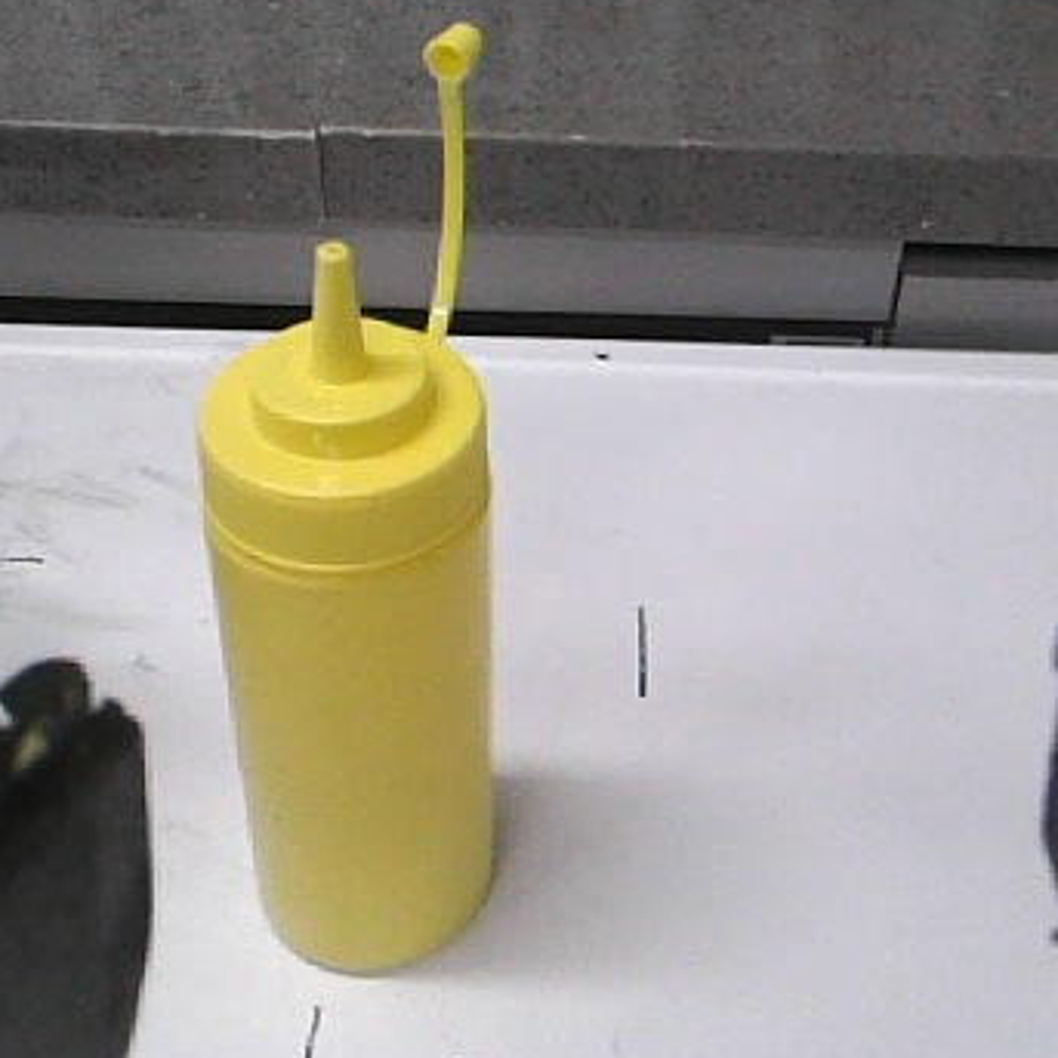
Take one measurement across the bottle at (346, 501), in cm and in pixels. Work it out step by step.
Physical size ≈ 5.9 cm
Edges: (205, 504), (492, 498)
Size in pixels = sqrt((492 - 205)^2 + (504 - 498)^2) = 287 px
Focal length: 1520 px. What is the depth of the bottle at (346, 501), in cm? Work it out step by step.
Depth = focal length * physical size / size in pixels = 1520 * 5.9 / 287 = 31.2 cm
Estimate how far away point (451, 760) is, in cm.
35.5
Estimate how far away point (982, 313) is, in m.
0.609
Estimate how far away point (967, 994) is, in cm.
38.9
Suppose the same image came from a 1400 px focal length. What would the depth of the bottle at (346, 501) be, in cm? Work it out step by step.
Depth = focal length * physical size / size in pixels = 1400 * 5.9 / 287 = 28.8 cm
